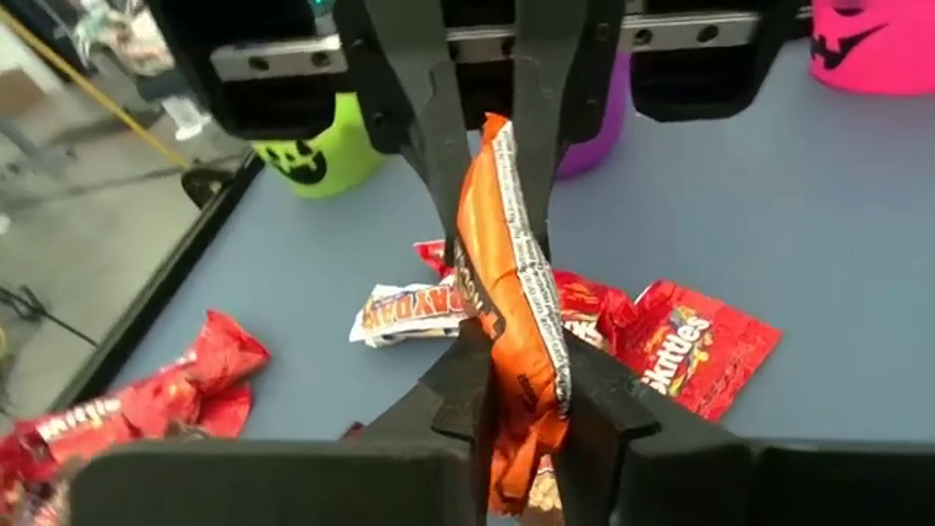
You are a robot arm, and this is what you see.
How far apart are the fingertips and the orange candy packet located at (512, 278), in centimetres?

2.5

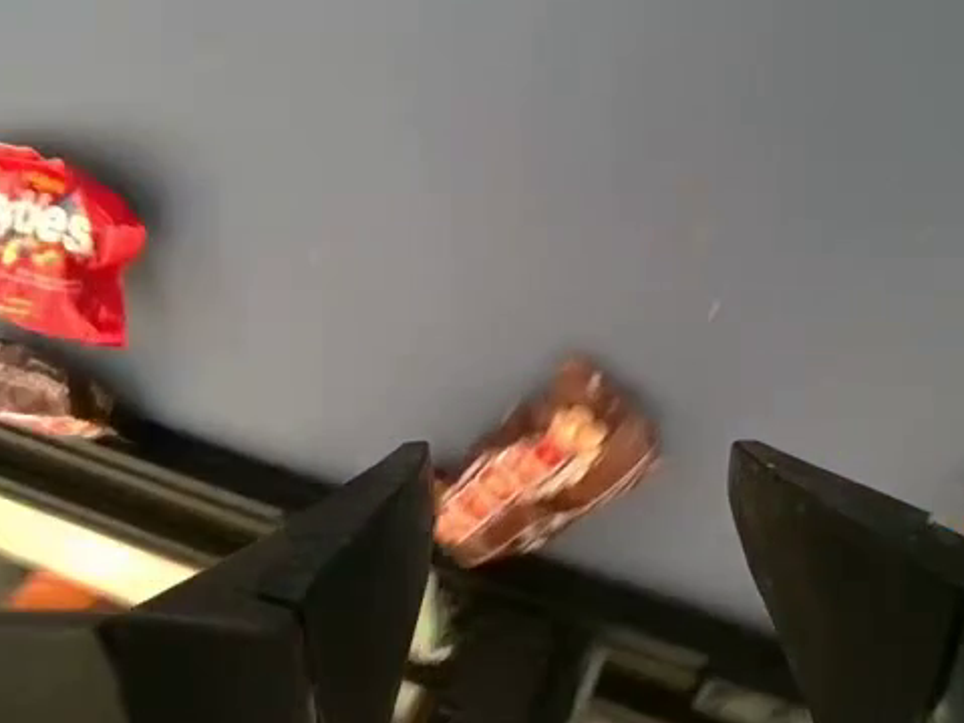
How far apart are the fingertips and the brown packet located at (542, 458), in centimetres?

7.8

